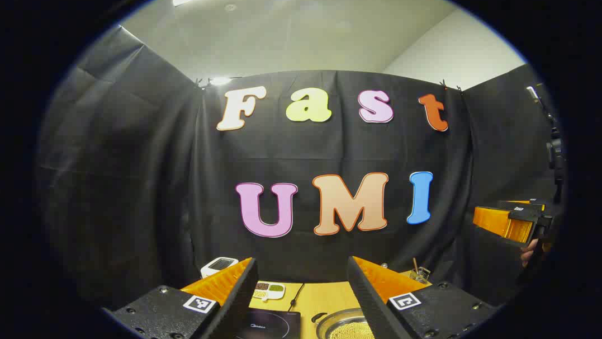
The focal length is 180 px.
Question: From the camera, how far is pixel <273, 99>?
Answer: 0.905 m

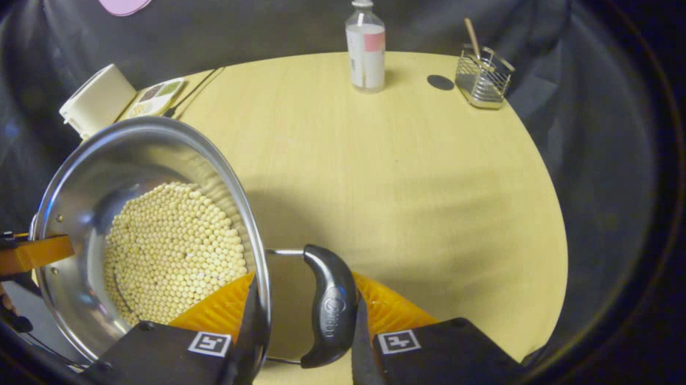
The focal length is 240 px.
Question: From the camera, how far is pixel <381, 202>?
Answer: 0.273 m

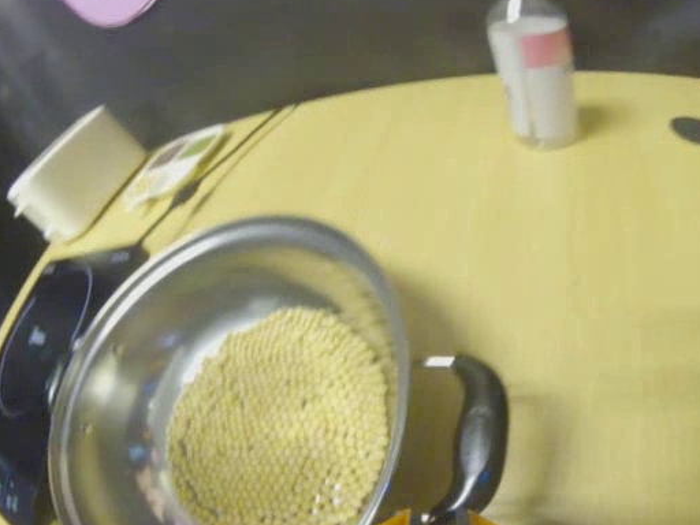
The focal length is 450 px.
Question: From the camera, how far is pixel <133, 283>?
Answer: 0.294 m

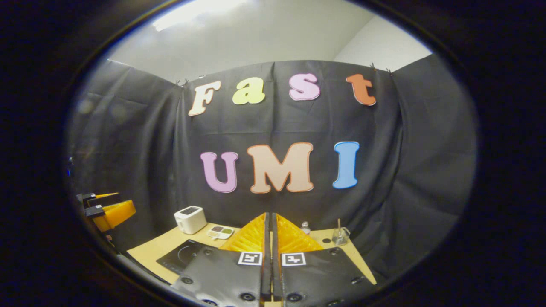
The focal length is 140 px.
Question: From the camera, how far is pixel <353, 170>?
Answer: 0.725 m

